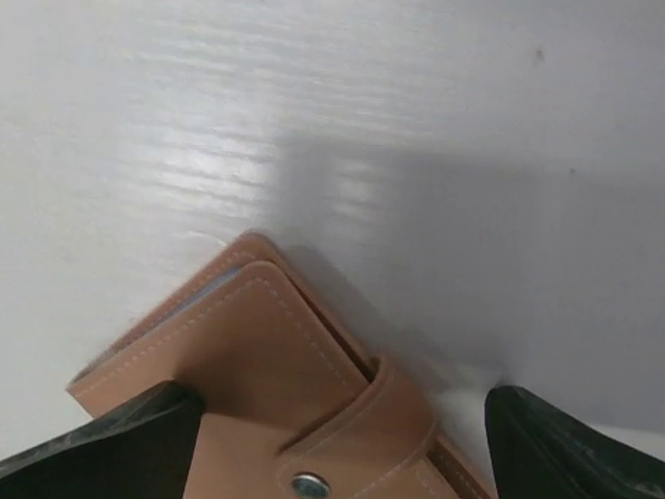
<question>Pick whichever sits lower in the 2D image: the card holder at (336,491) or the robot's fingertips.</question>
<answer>The card holder at (336,491)</answer>
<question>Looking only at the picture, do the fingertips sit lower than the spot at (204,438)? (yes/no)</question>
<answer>No</answer>
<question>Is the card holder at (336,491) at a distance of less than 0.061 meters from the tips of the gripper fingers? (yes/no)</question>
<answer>Yes</answer>
